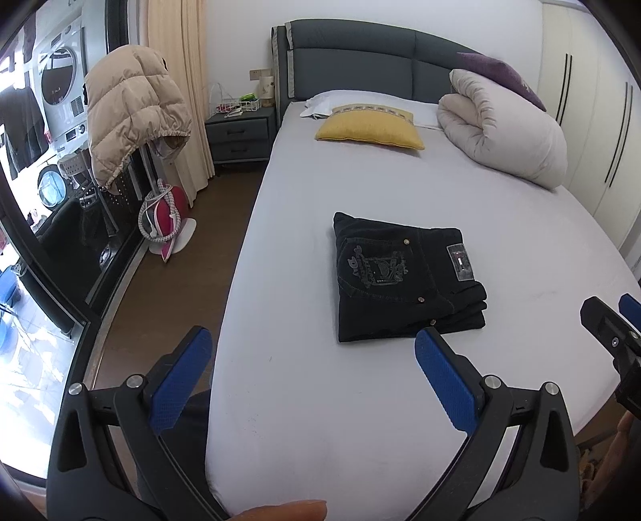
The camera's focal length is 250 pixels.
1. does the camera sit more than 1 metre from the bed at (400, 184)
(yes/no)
no
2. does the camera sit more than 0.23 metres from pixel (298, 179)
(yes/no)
yes
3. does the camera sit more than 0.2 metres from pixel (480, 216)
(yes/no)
yes
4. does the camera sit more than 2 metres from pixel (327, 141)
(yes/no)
no
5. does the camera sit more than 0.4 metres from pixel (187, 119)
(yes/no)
yes
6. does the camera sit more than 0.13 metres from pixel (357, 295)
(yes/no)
yes
